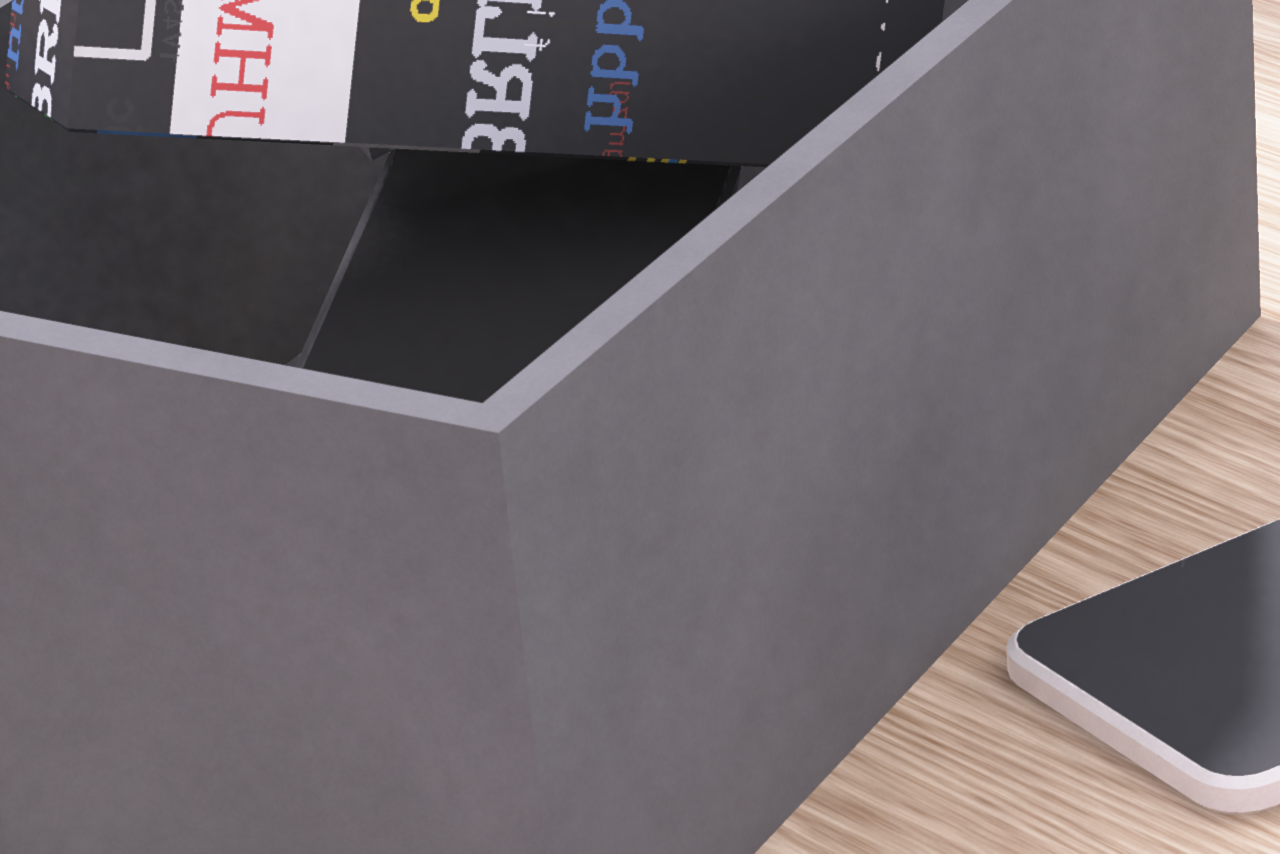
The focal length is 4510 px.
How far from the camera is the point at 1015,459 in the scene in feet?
2.939

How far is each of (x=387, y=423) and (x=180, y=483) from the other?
4.9cm

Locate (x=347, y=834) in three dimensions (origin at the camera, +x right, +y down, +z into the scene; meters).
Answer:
(-0.050, 0.070, 0.778)

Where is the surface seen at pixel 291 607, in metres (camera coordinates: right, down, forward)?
(-0.059, 0.030, 0.760)

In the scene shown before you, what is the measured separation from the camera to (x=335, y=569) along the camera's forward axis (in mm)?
751

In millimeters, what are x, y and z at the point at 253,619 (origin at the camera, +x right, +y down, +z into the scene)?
(-66, 33, 766)

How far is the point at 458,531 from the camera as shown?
0.733 m

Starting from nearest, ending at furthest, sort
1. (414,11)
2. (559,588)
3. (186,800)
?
(559,588) < (186,800) < (414,11)

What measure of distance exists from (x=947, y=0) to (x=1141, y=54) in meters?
0.086

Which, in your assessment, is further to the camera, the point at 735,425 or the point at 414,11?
the point at 414,11

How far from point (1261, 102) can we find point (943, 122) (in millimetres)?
276

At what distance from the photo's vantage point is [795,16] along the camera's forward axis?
88.8 cm

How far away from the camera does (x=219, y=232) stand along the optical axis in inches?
38.64

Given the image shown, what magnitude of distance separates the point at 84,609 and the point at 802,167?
148 mm

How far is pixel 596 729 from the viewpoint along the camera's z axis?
76.4 centimetres

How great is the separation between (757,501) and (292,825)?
0.329 feet

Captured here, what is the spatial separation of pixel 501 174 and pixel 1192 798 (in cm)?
19.9

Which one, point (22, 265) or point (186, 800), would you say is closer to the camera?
point (186, 800)

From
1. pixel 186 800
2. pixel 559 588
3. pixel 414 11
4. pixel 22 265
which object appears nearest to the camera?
pixel 559 588

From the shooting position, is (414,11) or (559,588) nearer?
(559,588)

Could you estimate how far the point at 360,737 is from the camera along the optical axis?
76.6 centimetres

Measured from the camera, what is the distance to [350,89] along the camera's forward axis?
85.6 cm

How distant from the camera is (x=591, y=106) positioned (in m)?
0.876
